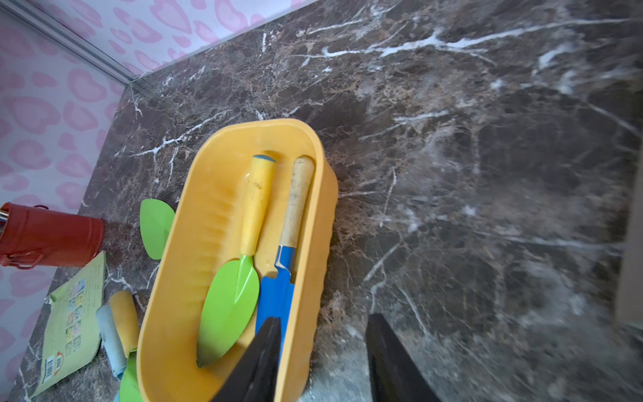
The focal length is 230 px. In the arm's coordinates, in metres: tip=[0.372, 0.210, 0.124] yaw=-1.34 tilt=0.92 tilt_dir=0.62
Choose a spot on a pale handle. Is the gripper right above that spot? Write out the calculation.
Pale handle: pixel (302, 166)
Going straight down, the gripper lands at: (379, 313)
Gap right in the picture ≈ -0.061 m
Gap up in the picture ≈ 0.127 m
Picture right, in the arm's axes = (cos(yaw), sin(yaw)) = (cos(-1.34), sin(-1.34)) = (0.229, -0.973)
Picture up, in the arm's axes = (-sin(yaw), cos(yaw)) = (0.973, 0.229)
Move = gap right × picture right + gap up × picture up = -0.061 × (0.229, -0.973) + 0.127 × (0.973, 0.229) = (0.110, 0.088) m
Goal = tip + move = (0.372, 0.210) + (0.110, 0.088) = (0.482, 0.298) m
Distance to move = √(0.110² + 0.088²) = 0.141 m
Lined up (within 0.02 m)? 0.141 ≥ 0.02, so no
